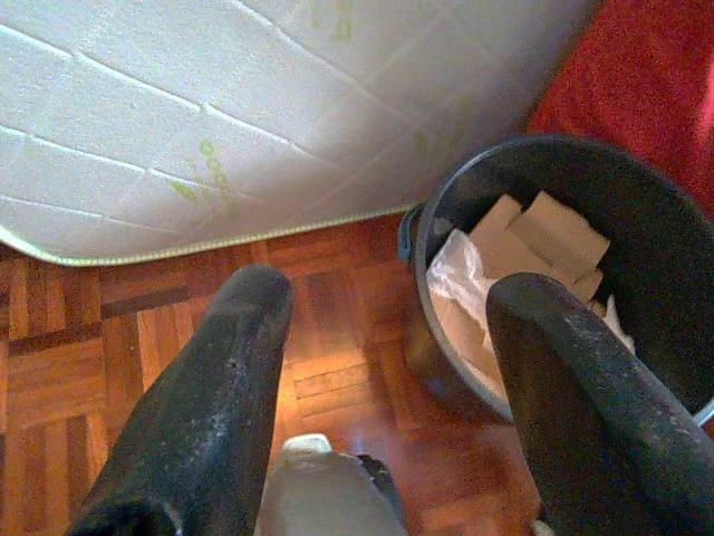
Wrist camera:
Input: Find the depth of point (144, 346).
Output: 23.8 in
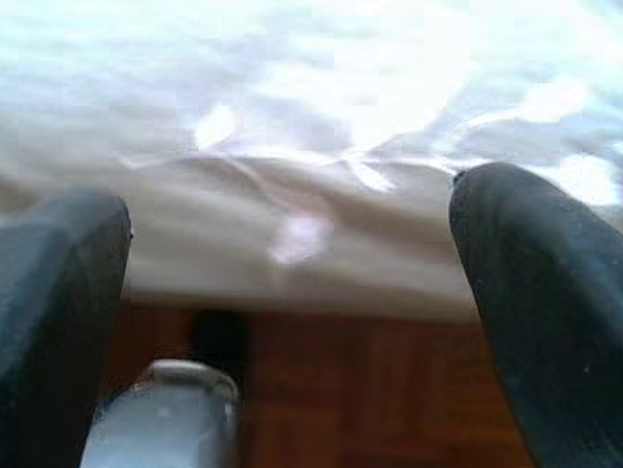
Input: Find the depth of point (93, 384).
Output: 3.0 in
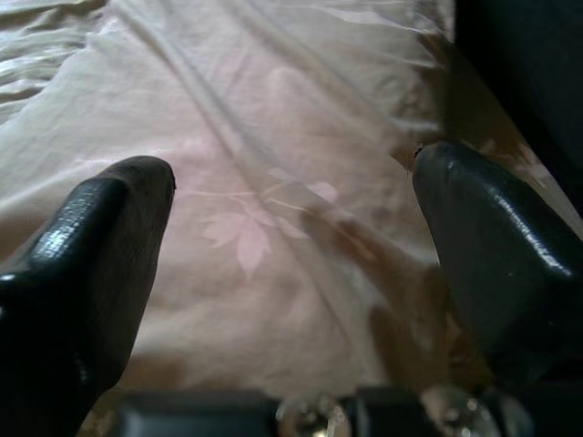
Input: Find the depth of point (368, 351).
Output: 6.6 in
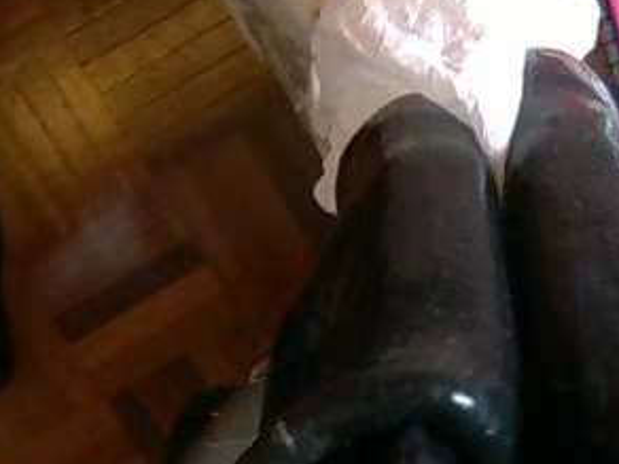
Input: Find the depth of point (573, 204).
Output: 2.4 in
